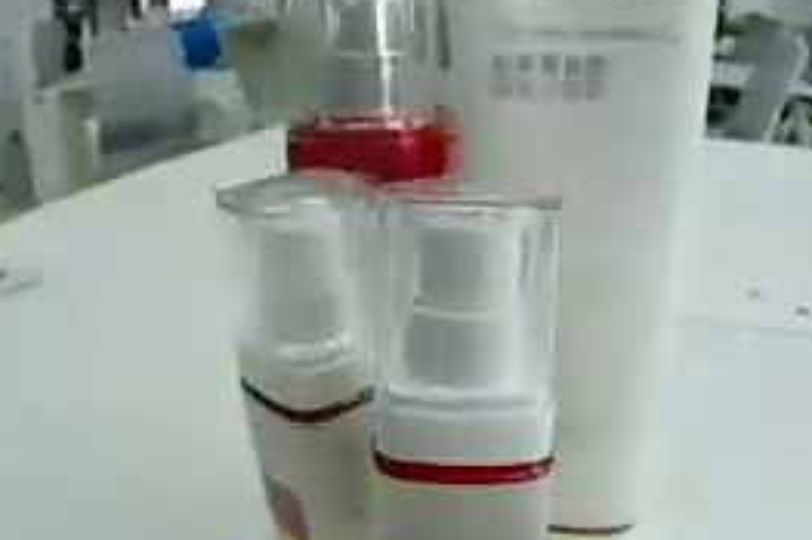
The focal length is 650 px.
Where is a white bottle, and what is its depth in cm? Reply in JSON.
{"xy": [464, 260], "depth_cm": 9.0}
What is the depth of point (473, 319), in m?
0.09
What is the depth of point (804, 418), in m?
0.24
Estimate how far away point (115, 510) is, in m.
0.20
